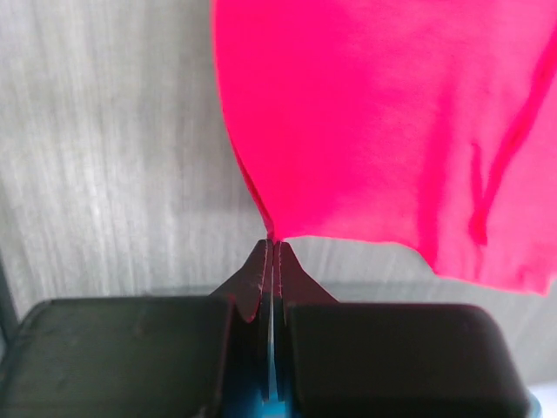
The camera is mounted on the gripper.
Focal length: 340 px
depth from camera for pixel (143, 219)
roughly 17.9 cm

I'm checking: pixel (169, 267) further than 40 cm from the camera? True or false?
false

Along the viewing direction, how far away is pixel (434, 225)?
roughly 23.0 cm

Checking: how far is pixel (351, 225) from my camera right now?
roughly 21.7 cm

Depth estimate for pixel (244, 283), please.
roughly 9.4 cm

